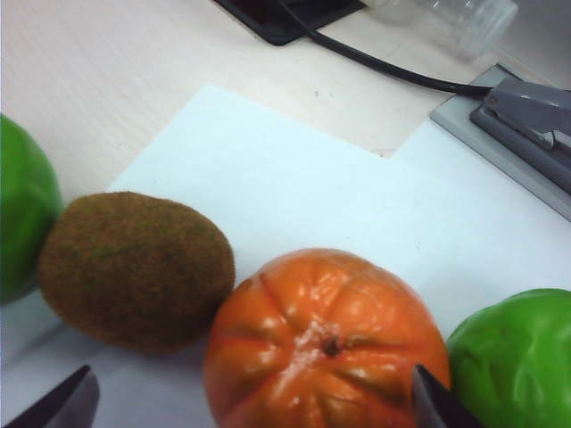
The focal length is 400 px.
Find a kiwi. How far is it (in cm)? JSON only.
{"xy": [136, 267], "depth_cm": 13.7}
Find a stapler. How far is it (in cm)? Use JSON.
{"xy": [526, 115], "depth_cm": 24.7}
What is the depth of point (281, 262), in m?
0.13
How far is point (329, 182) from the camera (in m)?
0.23
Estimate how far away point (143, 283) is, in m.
0.14
